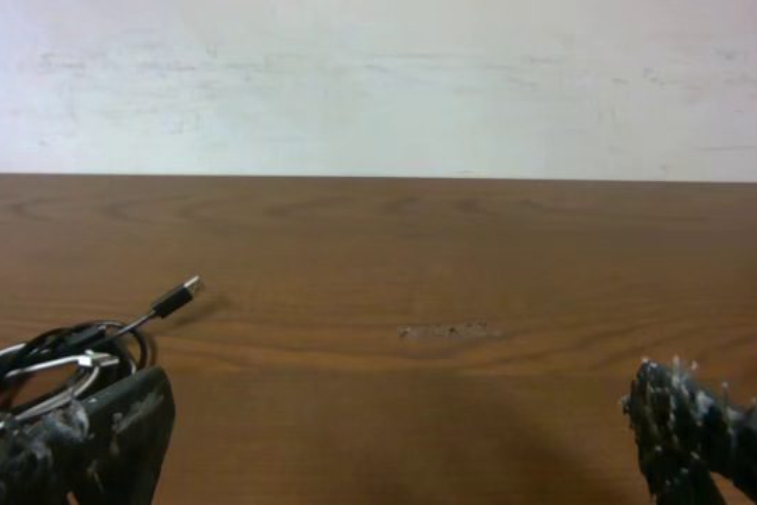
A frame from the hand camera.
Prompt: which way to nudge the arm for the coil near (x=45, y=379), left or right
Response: left

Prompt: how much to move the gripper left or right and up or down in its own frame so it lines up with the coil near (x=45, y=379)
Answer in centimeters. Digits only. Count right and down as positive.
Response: (-24.1, 13.9)

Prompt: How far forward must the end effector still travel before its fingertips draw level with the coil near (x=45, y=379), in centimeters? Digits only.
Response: 17.2

